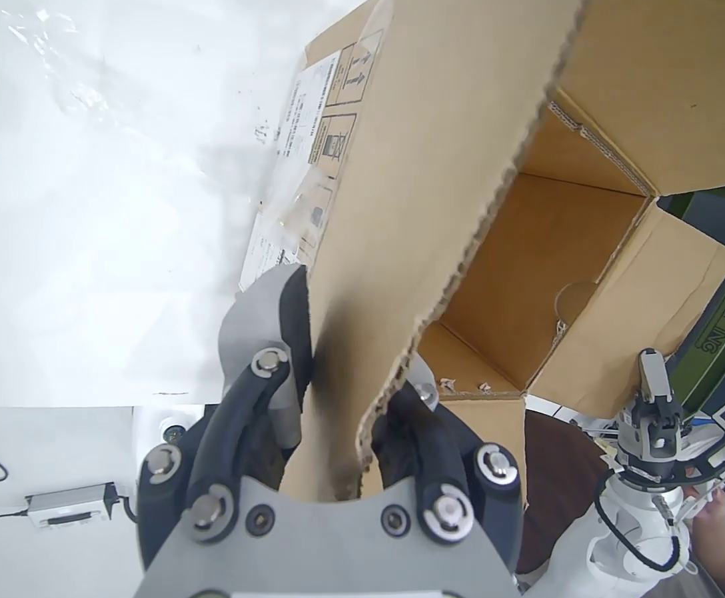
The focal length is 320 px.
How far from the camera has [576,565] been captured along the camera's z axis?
41.9cm

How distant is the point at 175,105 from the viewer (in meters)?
0.230

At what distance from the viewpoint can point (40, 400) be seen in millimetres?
276

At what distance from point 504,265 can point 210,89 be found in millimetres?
371

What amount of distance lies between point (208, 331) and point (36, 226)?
0.176 m

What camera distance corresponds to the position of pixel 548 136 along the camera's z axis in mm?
257

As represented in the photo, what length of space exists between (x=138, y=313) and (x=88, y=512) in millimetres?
1259

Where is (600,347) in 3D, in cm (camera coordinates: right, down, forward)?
(25.9, 5.3, 35.9)

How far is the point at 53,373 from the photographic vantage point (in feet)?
0.895

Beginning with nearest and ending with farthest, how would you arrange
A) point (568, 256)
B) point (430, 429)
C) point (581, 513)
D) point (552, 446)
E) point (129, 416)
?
point (430, 429), point (568, 256), point (581, 513), point (552, 446), point (129, 416)

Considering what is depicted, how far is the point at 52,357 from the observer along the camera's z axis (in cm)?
26.7

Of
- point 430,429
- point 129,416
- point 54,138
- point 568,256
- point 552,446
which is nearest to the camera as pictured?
point 430,429

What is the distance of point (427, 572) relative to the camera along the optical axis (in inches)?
2.10

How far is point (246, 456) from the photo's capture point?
0.235ft

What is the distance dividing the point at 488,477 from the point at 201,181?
293mm

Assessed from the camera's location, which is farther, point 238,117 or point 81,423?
point 81,423

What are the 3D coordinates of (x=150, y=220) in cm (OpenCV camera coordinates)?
(-18.6, -6.9, 25.8)

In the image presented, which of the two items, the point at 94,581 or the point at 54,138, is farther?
the point at 94,581

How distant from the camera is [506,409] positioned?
1.132 feet

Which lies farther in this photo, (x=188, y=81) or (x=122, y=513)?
(x=122, y=513)

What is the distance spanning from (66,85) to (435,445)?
31.8 centimetres

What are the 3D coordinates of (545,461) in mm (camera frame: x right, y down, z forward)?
(455, 403, 814)

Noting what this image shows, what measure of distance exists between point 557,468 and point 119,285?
959 mm
